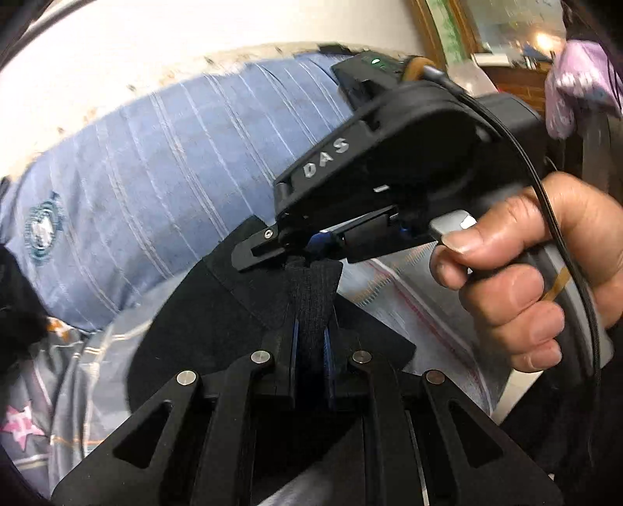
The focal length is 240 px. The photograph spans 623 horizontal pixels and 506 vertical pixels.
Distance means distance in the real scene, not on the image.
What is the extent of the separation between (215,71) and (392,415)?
2.438 feet

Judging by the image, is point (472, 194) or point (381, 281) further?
point (381, 281)

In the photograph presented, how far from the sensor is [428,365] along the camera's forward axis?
6.25 inches

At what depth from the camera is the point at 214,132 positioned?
46.1 centimetres

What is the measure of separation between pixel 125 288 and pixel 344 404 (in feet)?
1.64

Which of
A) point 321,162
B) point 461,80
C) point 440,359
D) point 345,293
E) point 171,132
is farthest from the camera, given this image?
point 461,80

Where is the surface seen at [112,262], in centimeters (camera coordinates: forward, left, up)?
(36.2, 39.3, -1.6)

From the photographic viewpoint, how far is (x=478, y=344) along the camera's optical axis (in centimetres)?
15.6

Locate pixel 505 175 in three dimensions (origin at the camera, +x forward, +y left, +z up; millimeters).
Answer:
(74, -86, 35)

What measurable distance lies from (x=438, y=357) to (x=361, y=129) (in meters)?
0.18

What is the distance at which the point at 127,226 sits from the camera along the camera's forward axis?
1.242ft

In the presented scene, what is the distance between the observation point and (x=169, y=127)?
413 millimetres

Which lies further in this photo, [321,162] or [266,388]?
[321,162]

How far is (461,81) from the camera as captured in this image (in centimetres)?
47.1

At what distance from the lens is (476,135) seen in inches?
2.46

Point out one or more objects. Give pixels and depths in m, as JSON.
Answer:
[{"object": "blue plaid pillow", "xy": [175, 175], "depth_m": 0.425}]

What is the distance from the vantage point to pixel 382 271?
260 mm

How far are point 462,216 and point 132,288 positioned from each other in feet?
1.74
